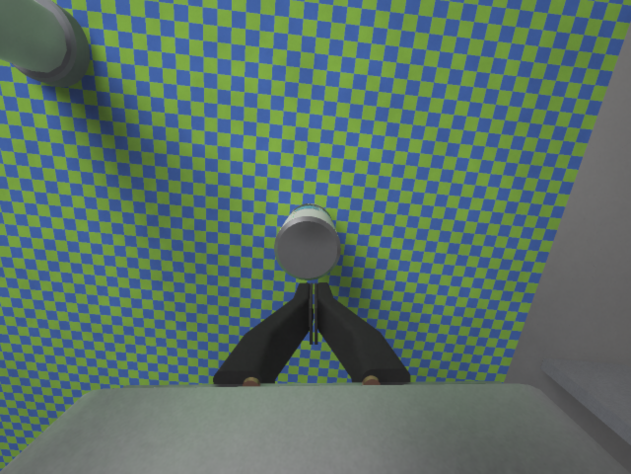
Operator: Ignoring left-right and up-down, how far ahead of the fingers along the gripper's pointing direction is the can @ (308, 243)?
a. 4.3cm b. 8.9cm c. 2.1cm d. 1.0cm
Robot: b. 8.9cm
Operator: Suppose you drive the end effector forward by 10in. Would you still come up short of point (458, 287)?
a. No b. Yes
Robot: a. No
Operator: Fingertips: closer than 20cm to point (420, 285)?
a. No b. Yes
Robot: a. No
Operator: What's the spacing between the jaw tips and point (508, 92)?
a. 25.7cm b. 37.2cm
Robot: b. 37.2cm
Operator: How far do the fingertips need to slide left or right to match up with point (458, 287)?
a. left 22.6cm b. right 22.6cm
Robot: b. right 22.6cm
